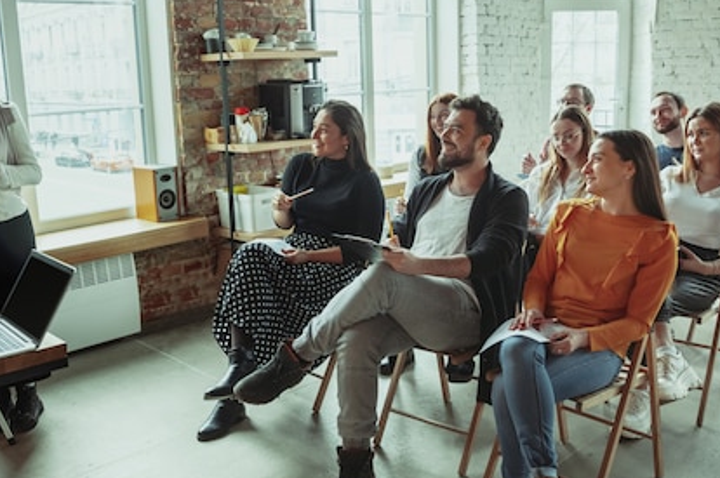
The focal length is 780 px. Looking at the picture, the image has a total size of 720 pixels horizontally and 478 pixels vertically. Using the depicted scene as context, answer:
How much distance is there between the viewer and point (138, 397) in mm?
3518

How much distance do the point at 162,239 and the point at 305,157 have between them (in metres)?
1.21

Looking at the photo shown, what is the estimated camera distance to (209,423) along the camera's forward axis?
3.15 metres

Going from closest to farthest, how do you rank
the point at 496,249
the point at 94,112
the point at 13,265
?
the point at 496,249
the point at 13,265
the point at 94,112

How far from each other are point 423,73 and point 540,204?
9.63ft

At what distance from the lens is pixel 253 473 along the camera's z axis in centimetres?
283

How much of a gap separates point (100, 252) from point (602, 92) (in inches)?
200

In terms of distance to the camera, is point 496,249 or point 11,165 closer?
point 496,249

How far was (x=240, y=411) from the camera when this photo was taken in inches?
128

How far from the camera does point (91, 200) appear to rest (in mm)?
4410

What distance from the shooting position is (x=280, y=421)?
3257 mm

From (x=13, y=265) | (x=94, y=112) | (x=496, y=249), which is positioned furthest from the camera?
(x=94, y=112)

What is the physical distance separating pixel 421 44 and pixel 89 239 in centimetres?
329

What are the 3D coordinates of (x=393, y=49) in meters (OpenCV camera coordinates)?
(0.26, -1.46, 5.98)

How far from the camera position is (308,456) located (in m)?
2.96

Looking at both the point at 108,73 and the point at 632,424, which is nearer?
the point at 632,424

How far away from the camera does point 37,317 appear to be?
79.1 inches

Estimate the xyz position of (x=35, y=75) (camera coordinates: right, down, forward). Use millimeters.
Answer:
(-1731, -872, 4068)

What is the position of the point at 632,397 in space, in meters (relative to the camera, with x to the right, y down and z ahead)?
(1.07, 0.62, 3.12)

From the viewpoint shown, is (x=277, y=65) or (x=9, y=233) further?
(x=277, y=65)

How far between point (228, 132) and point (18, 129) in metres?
1.46

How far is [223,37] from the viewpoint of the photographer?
4353mm

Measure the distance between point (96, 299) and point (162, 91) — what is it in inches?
50.0
